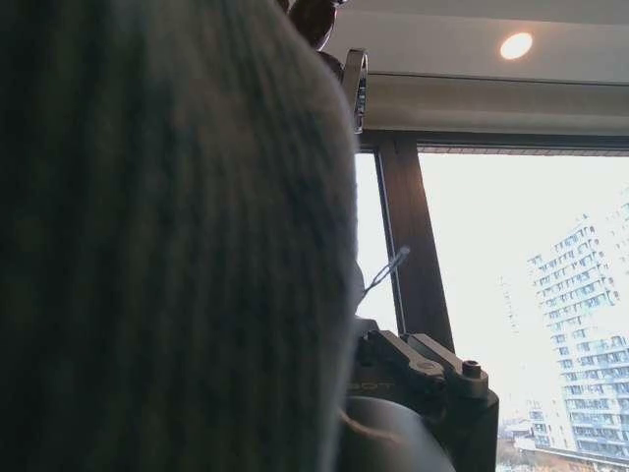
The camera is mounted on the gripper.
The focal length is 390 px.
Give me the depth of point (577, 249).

1.469 m

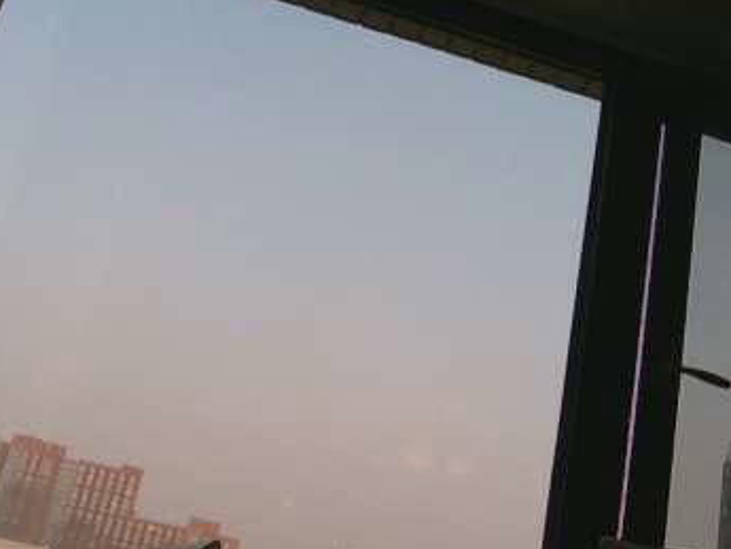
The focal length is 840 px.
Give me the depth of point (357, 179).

1.570 m

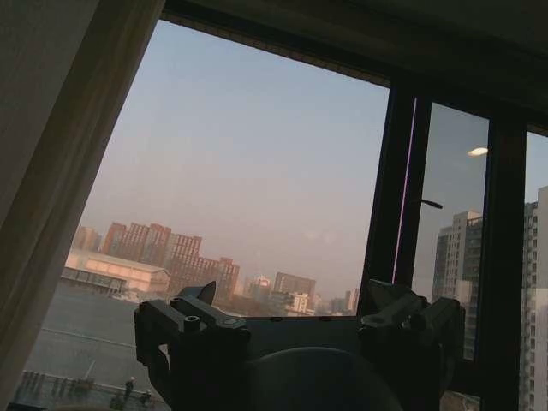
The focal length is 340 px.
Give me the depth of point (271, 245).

1.378 m

